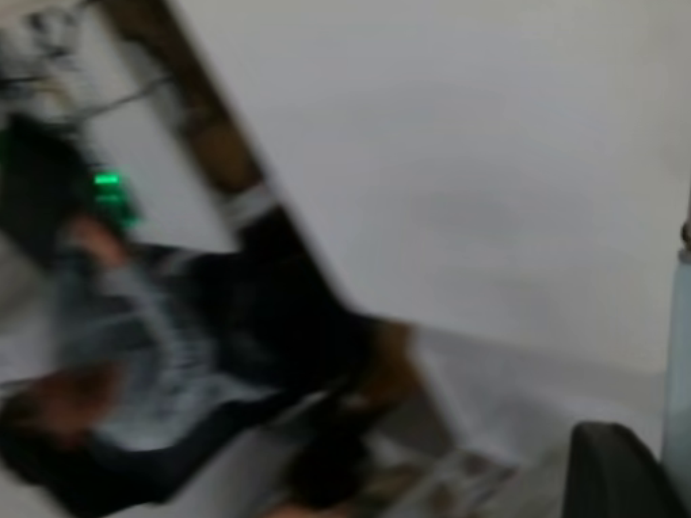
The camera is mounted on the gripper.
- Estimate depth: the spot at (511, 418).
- The camera is 51.7 inches from the spot at (511, 418).
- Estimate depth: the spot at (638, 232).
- The camera is 19.9 inches from the spot at (638, 232).
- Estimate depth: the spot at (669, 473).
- The camera is 4.2 inches from the spot at (669, 473).
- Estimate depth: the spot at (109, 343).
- The camera is 81.1 inches from the spot at (109, 343).
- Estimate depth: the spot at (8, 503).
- The camera is 121.9 inches from the spot at (8, 503).
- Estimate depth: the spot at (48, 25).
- The camera is 53.8 inches from the spot at (48, 25).
